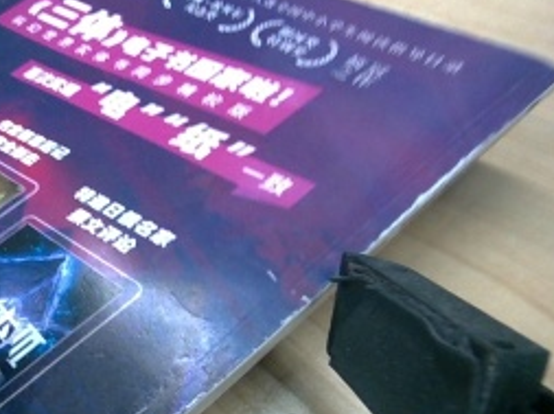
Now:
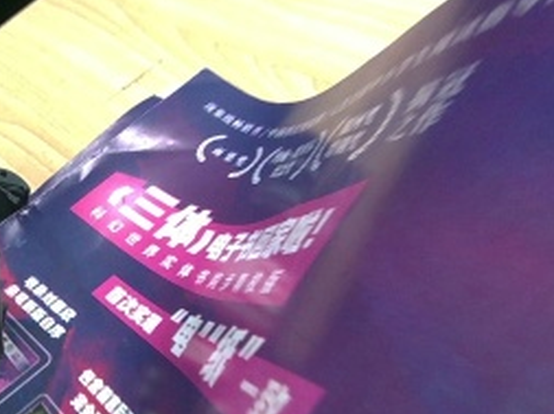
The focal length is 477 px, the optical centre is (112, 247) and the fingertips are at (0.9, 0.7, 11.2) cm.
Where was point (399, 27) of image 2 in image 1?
out of view
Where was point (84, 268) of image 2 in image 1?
[3, 59]
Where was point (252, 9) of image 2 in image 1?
out of view
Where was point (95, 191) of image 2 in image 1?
[16, 6]
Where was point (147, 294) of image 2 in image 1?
[64, 70]
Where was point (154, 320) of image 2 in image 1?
[72, 88]
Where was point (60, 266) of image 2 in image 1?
out of view
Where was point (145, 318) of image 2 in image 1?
[63, 86]
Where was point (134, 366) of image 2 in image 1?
[55, 115]
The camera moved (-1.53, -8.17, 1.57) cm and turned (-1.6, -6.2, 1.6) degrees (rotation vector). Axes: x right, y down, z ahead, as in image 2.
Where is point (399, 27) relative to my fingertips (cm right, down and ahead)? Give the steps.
Same point in image 1: out of view, so can't triangulate
Estimated depth ≈ 22.1 cm
Right of the camera ≈ 13.5 cm
Down from the camera ≈ -10.3 cm
From the fingertips = (right, down, depth) - fingertips = (13.5, -10.3, 22.1) - (0.9, 0.7, 11.2) = (12.6, -11.0, 10.9) cm
Would closing now pinch that exact spot? no
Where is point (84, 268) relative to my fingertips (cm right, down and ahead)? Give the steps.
Same point in image 1: (3, 59)
Lens distortion: small
With the camera's turn undone = (3, 59) rotated by (1.6, 6.2, -1.6) degrees = (50, 50)
Shift in y = 50 - 268 = -218 px
Pixels from centre = 50 - 247 = -197 px
Depth = (focal length * move down - pixels from centre * move ahead) / shift = (477 * (-8.17) - (-197) * 1.57) / (-218) = (-3897.09 - (-309.29)) / (-218) = -3587.8 / (-218) = 16.5 cm
Right of the camera = (x - centre x) * depth / focal length = (84 - 112) * 16.5 / 477 = -1.0 cm
Down from the camera = (y - centre y) * depth / focal length = (268 - 247) * 16.5 / 477 = 0.7 cm
From the fingertips = (right, down, depth) - fingertips = (-1.0, 0.7, 16.5) - (0.9, 0.7, 11.2) = (-1.9, 0.0, 5.3) cm
Would closing now pinch that exact spot? no
